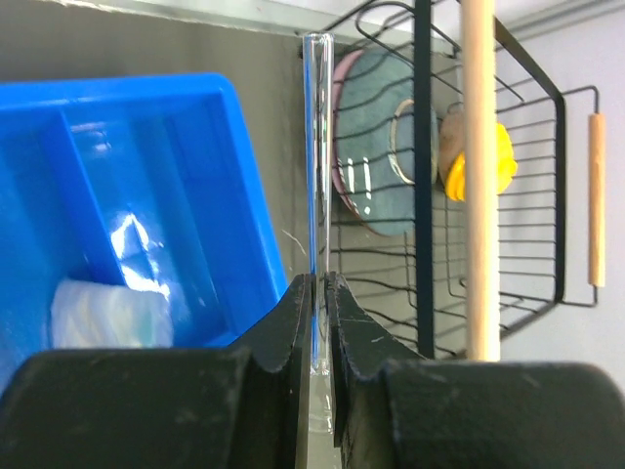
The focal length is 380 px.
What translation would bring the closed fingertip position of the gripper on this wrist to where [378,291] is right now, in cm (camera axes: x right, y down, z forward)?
(7.7, 5.3, 34.0)

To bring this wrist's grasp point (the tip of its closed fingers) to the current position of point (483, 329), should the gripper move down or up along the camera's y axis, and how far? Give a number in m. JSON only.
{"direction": "down", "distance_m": 0.037}

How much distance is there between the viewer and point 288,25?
0.38 m

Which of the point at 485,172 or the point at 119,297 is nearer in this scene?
the point at 119,297

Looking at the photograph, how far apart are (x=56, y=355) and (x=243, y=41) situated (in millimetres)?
358

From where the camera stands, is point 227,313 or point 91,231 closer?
point 91,231

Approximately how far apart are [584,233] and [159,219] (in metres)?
0.62

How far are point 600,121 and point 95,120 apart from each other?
63.9 cm

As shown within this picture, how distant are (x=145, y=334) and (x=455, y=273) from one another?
559 mm

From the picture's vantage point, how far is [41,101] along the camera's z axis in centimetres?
16.2

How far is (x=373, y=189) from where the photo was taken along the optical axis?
15.67 inches

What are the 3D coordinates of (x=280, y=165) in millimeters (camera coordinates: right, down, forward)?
(-35, -67, 368)

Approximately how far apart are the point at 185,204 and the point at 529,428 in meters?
0.29

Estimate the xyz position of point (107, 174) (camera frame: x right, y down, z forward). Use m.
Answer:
(-0.140, -0.041, 0.253)

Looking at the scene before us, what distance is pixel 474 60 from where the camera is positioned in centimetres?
22.5

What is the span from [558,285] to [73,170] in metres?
0.63

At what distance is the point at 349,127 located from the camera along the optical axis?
36.9cm

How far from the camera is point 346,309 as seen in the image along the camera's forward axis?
4.10 inches

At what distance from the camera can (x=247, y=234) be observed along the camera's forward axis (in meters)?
0.26

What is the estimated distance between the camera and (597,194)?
1.805 feet

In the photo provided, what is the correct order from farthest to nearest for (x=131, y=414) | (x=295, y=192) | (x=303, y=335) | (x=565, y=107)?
(x=565, y=107), (x=295, y=192), (x=303, y=335), (x=131, y=414)

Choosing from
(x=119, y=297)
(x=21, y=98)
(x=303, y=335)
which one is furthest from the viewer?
(x=119, y=297)

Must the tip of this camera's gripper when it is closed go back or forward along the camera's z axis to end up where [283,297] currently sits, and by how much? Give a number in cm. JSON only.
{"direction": "back", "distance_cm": 3.3}

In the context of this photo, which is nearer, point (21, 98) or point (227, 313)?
point (21, 98)

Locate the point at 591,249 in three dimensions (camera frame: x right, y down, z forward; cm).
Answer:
(40.4, 2.1, 55.7)

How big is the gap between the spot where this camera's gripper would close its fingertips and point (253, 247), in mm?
117

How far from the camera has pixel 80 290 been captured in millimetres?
210
